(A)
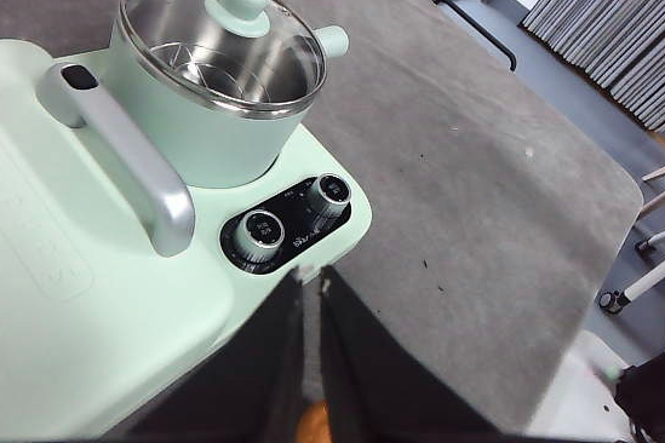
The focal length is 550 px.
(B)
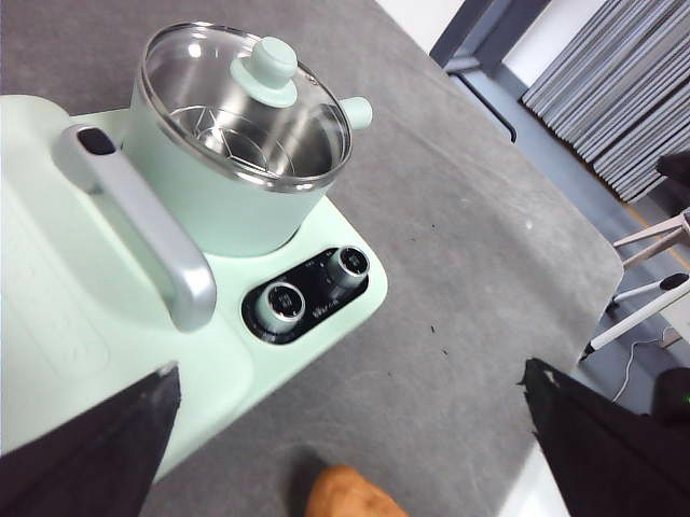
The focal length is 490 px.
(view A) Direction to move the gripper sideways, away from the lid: right.
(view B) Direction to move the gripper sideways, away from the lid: right.
